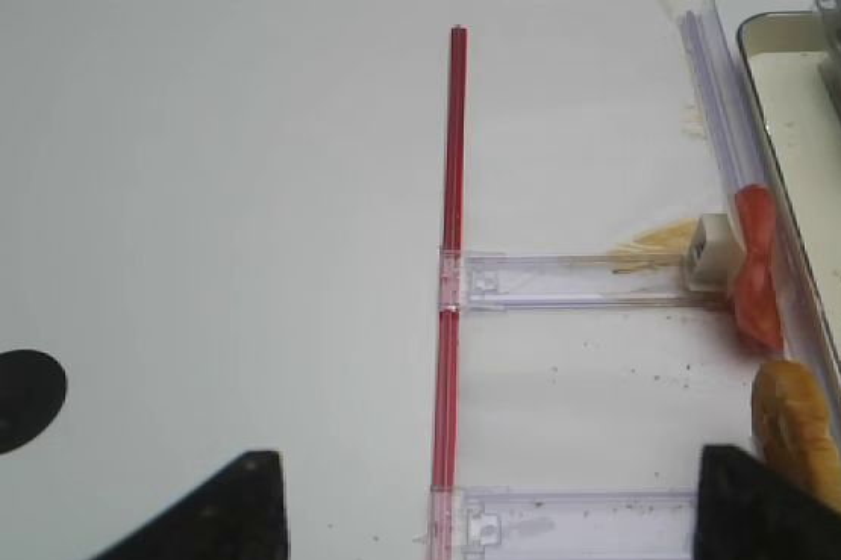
**how much further forward from the gripper tips to the red strip @ x=446, y=397**
The red strip @ x=446, y=397 is 22.9 cm ahead.

**Should you shift left or right to be lined up with the red strip @ x=446, y=397?**
Easy: left.

